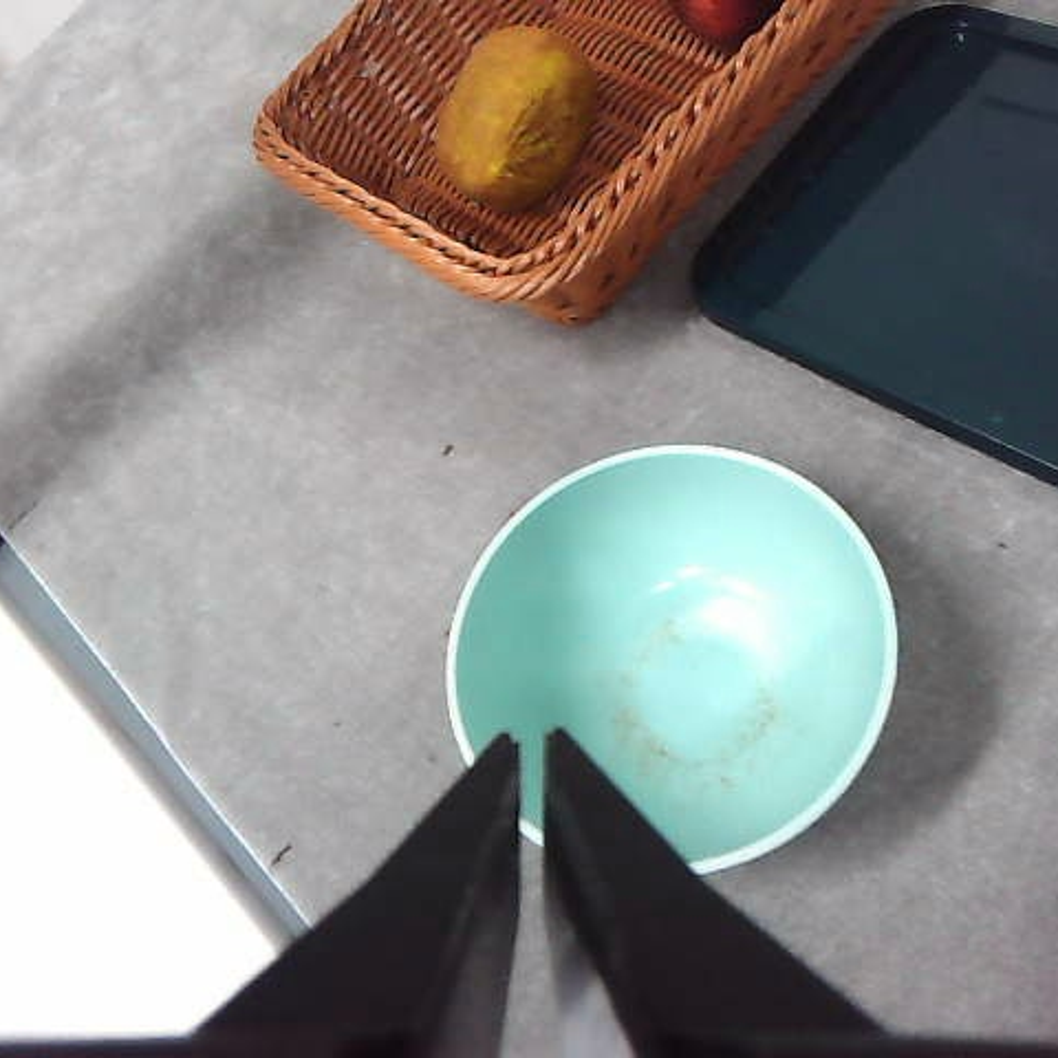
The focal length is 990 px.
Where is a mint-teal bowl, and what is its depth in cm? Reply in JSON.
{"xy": [677, 607], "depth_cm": 31.5}
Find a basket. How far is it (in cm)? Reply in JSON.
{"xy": [344, 131], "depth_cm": 43.8}
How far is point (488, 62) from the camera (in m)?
0.375
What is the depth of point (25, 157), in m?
0.595
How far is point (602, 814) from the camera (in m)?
0.098
